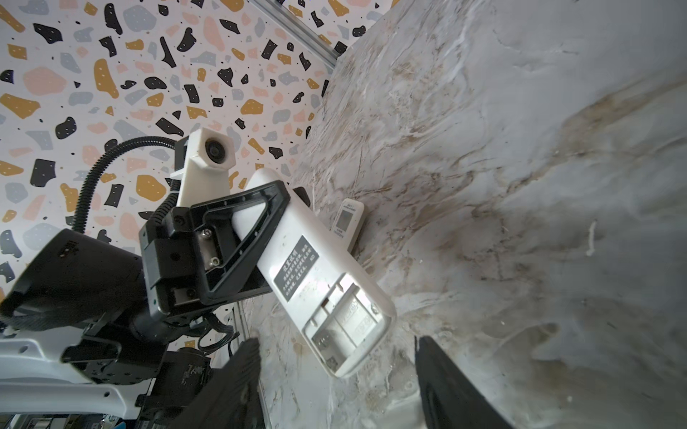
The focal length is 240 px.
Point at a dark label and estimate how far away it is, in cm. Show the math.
Location: (296, 268)
Opposite edges: (280, 292), (311, 245)
Size in pixels = √((311 - 280)² + (292 - 245)²) = 56 px
True size ≈ 3.6 cm
Depth = focal length · true size / size in pixels = 240 · 3.6 / 56 = 15.4 cm
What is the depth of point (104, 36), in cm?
53.7
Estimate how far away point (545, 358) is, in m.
0.129
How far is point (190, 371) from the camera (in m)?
0.375
